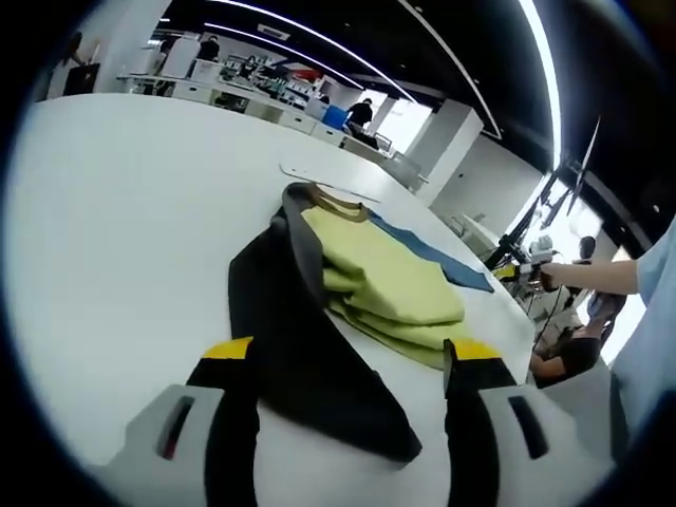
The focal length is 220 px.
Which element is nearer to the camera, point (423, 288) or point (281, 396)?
point (281, 396)

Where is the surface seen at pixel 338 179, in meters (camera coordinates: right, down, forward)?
(-0.026, -0.184, 0.576)

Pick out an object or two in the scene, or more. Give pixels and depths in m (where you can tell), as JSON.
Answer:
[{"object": "white table", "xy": [127, 211]}, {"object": "garment", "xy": [348, 284], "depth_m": 0.196}]

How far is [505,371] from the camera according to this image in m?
0.066

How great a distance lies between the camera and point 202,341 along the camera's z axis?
117 mm

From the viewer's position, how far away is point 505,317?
44.9cm

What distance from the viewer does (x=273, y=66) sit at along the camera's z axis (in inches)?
154.30

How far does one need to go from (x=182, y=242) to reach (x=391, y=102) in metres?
7.111

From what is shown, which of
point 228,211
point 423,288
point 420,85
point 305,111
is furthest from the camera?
point 420,85

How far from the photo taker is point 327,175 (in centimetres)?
55.0

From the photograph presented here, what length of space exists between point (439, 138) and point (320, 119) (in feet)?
8.856

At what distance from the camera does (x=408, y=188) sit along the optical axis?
2.815 meters

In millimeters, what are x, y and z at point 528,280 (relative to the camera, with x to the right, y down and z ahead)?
(482, 87, 447)

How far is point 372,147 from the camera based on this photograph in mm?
2721

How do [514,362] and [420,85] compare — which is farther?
[420,85]

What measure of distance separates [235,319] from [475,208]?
17.394 ft

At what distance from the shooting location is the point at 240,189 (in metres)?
0.291

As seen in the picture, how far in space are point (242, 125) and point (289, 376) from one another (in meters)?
0.738
